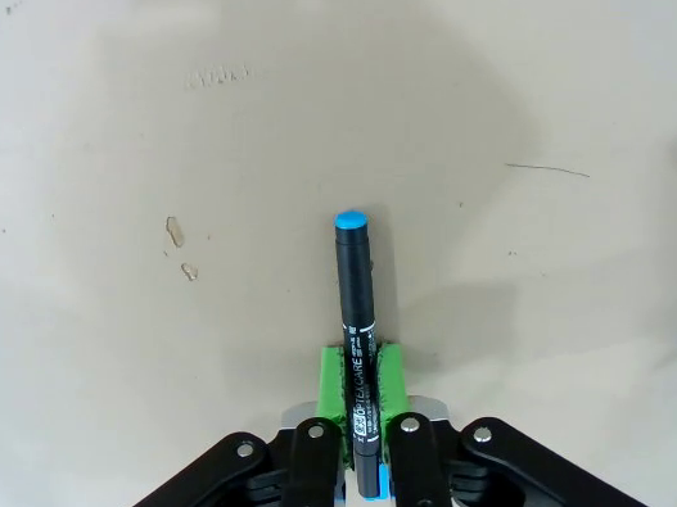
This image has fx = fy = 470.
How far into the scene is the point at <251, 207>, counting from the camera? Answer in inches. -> 5.3 inches
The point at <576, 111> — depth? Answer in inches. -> 4.6 inches
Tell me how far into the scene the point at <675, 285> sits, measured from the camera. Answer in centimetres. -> 14.2 centimetres
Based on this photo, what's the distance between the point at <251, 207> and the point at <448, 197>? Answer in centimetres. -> 5.7 centimetres
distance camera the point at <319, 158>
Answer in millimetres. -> 126 millimetres
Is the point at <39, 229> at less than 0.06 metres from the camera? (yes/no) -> no
